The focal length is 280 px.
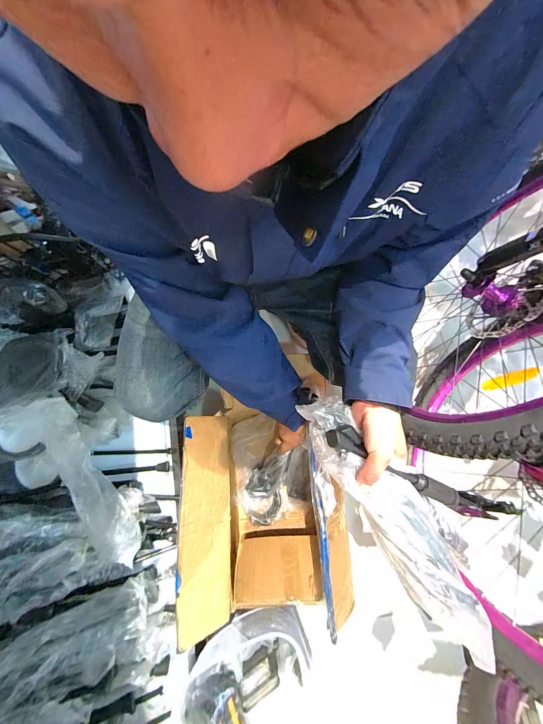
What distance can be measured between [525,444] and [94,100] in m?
0.52

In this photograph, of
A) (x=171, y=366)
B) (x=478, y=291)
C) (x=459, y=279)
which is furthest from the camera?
(x=459, y=279)

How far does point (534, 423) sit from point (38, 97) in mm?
532

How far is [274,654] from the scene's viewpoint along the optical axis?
1.695 feet

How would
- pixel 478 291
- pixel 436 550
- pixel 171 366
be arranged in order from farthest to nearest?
pixel 478 291, pixel 171 366, pixel 436 550

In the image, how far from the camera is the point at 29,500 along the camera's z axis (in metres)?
0.52

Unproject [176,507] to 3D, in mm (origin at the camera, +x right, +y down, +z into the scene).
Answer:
(-202, 310, 595)

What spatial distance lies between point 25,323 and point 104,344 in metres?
0.17

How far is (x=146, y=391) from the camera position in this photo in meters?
0.45

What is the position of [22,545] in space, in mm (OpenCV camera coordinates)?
(-436, 321, 490)

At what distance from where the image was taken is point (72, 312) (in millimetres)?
636

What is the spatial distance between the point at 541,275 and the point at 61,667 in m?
1.07

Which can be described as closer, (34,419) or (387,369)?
(387,369)

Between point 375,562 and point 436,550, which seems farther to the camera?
point 375,562

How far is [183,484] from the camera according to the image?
1.703 ft

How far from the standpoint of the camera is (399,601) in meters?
0.67

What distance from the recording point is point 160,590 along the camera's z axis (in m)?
0.54

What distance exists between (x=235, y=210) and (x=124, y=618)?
644 mm

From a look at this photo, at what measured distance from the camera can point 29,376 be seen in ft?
1.66

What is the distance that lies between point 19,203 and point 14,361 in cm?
31.6

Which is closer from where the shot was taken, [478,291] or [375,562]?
[478,291]

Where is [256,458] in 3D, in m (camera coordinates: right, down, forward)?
(-0.042, 0.264, 0.765)

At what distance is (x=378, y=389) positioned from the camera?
1.214ft
